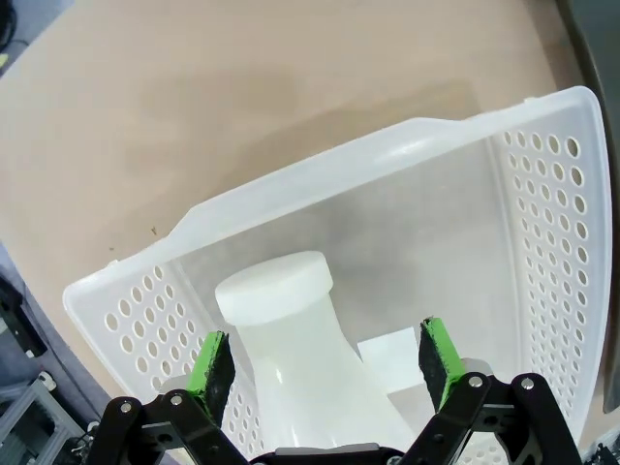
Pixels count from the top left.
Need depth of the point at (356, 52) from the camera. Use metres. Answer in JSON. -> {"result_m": 0.147}
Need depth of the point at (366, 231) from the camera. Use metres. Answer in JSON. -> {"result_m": 0.176}
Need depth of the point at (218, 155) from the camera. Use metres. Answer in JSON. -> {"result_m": 0.164}
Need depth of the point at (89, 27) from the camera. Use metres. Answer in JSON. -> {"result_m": 0.138}
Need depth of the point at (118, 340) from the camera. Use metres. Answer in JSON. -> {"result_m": 0.128}
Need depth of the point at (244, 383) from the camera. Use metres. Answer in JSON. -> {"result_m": 0.201}
